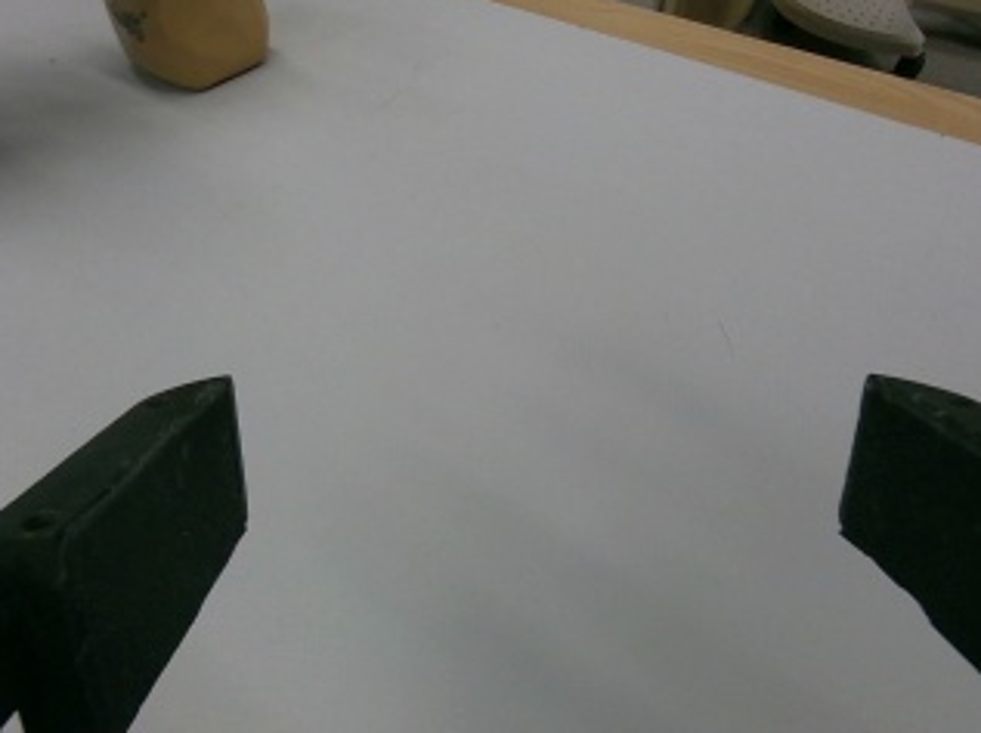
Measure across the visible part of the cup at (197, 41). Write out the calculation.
Real span ≈ 7.1 cm
Opposite edges: (122, 41), (267, 41)
Apparent span = 267 − 122 = 145 px
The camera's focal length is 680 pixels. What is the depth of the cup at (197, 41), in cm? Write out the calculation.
Distance = focal length × real span ÷ apparent span = 680 × 7.1 ÷ 145 = 33.3 cm
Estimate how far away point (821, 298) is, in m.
0.25
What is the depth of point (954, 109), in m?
0.38
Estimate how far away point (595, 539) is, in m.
0.19
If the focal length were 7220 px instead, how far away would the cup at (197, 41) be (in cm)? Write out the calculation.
Distance = focal length × real span ÷ apparent span = 7220 × 7.1 ÷ 145 = 353.5 cm
